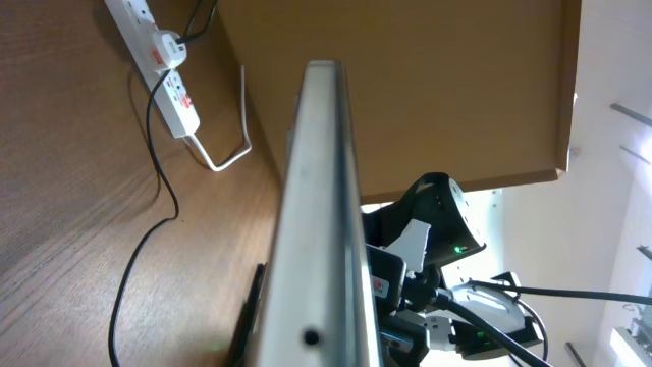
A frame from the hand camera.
Query: How far does the camera sit from the point at [104, 227]? Answer in a sentence.
Result: It's roughly 35.9 centimetres from the lens.
Query: Please tell me the depth of the point at [554, 194] as seen from the camera. Tell me briefly.
Result: Approximately 266.6 centimetres.
Query: Can you tell how far the point at [95, 198] is from the camera? Answer in a sentence.
Result: I'd estimate 35.5 centimetres.
Query: What is the depth value of the point at [264, 189]? Tell me briefly.
Result: Estimated at 85.2 centimetres.
Query: How far off is the point at [264, 189] from the point at [581, 140]? Tell me briefly.
Result: ~260.0 centimetres
Query: Tell me how far it is between the point at [49, 60] and the point at [554, 194]. Tell me briefly.
Result: roughly 317.1 centimetres
Query: The point at [101, 239] is it farther from camera than the point at [581, 140]? Return a boolean.
Result: False
Query: Determine the distance from the point at [95, 198] to the point at [101, 239]. Tell me briefly.
Result: 4.5 centimetres or so.
